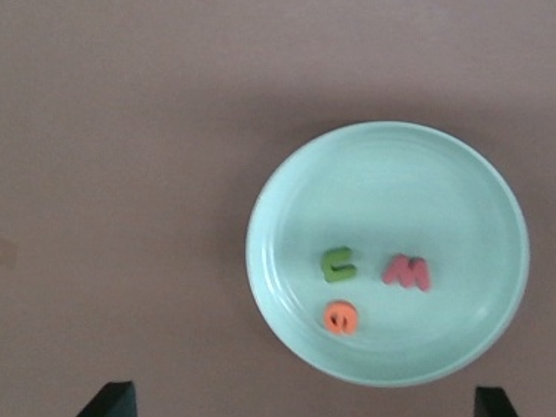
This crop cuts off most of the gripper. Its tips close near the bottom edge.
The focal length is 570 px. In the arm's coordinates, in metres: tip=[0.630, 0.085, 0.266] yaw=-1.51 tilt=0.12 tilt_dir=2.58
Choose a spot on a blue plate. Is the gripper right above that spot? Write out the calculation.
Blue plate: pixel (382, 190)
Where the gripper would land: (354, 195)
Offset right in the picture ≈ 0.020 m
Offset up in the picture ≈ 0.004 m
Picture right, in the arm's axes = (cos(yaw), sin(yaw)) = (cos(-1.51), sin(-1.51)) = (0.061, -0.998)
Picture up, in the arm's axes = (-sin(yaw), cos(yaw)) = (0.998, 0.061)
Move = offset right × picture right + offset up × picture up = 0.020 × (0.061, -0.998) + 0.004 × (0.998, 0.061) = (0.005, -0.020) m
Goal = tip + move = (0.630, 0.085) + (0.005, -0.020) = (0.635, 0.065) m
Distance to move = √(0.005² + (-0.020)²) = 0.021 m
Lined up (within 0.02 m)? 0.021 ≥ 0.02, so no
